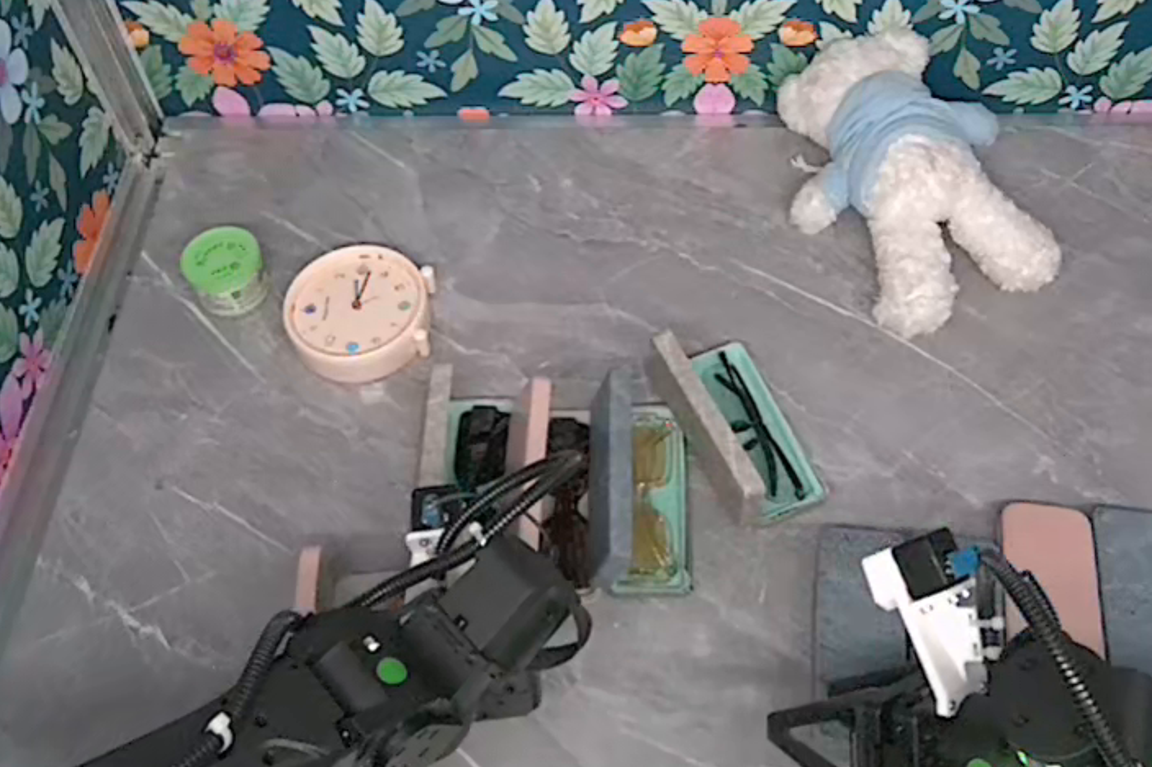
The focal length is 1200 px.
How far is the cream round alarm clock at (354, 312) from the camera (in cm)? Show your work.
True size ≈ 13.1 cm
Opposite edges: (280, 312), (429, 312)
Size in the image = 429 - 280 = 149 px
Depth = focal length × true size / size in the image = 1200 × 13.1 / 149 = 105.5 cm
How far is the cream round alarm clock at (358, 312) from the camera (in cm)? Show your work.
True size ≈ 13.2 cm
Opposite edges: (358, 241), (358, 383)
Size in the image = 383 - 241 = 142 px
Depth = focal length × true size / size in the image = 1200 × 13.2 / 142 = 111.5 cm
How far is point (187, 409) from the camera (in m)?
1.02
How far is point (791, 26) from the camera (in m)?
1.18
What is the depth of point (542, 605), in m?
0.66
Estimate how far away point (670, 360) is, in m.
0.95
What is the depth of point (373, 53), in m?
1.20
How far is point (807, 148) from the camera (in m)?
1.19
